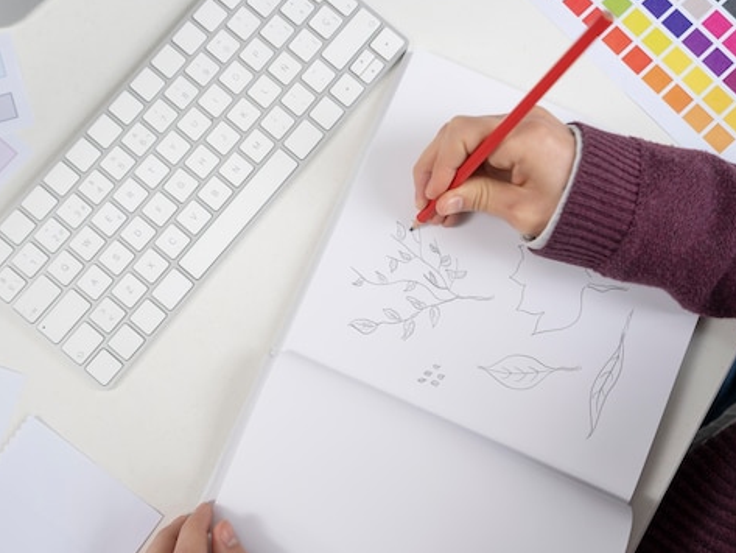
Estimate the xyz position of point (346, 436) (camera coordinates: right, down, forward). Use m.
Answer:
(-0.02, 0.11, 0.57)

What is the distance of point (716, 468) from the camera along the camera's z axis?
651mm

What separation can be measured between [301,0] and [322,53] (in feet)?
0.14

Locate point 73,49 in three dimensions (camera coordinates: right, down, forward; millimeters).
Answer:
(-223, -173, 623)

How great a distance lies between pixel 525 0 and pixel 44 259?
16.0 inches

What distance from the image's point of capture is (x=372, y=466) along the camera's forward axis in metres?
0.57

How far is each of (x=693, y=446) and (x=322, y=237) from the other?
13.5 inches

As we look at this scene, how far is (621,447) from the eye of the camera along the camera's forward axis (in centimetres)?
59

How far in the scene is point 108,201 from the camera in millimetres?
593

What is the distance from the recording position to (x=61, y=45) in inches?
24.5

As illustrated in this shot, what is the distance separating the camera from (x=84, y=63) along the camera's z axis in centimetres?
62

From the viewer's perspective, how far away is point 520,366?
59 centimetres

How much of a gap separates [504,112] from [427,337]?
0.18 m

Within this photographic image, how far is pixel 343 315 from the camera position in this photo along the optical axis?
1.93 feet

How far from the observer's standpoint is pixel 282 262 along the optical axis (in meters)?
0.62

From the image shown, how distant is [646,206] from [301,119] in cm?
25

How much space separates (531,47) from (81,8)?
0.34m

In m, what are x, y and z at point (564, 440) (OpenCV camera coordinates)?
(0.14, 0.11, 0.59)
